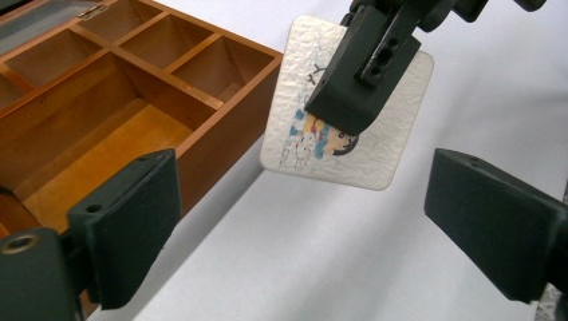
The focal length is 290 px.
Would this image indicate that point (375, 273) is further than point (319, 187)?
No

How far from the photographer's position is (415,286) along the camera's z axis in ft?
0.552

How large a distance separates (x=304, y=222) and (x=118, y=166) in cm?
15.0

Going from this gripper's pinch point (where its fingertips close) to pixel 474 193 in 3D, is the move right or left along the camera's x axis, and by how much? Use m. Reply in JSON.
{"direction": "right", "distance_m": 0.042}

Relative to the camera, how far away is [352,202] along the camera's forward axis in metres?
0.200

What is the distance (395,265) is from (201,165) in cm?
13.6

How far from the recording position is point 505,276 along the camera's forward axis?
0.232ft

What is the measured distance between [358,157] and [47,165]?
24.3 cm

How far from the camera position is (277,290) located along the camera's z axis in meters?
0.171

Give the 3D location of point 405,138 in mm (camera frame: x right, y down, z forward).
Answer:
(49, -9, 117)

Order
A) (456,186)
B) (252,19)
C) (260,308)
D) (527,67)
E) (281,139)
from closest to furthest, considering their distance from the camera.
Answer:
1. (456,186)
2. (281,139)
3. (260,308)
4. (527,67)
5. (252,19)

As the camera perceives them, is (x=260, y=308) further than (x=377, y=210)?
No

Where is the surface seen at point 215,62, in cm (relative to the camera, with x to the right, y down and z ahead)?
(-5.7, -8.1, 23.8)

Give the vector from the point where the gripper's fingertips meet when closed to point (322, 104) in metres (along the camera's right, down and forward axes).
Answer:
(0.004, -0.022, -0.008)

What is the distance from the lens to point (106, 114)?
0.819 feet

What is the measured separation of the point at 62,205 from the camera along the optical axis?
207 millimetres

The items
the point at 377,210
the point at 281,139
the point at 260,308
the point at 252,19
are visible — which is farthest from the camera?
the point at 252,19

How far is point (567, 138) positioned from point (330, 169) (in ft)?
0.737

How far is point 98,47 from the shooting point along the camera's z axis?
0.777 ft

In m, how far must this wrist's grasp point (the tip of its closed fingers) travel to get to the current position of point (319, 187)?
0.099

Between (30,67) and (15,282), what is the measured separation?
27.7 cm

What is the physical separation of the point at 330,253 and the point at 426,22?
13.7 cm

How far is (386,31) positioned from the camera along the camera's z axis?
97mm

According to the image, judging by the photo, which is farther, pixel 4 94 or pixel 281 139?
pixel 4 94

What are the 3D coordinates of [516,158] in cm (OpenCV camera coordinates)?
(17.2, -0.2, 21.3)

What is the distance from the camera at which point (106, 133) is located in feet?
0.800

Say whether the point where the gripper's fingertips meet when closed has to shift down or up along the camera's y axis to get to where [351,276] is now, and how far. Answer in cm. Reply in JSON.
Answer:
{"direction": "down", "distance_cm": 6.7}
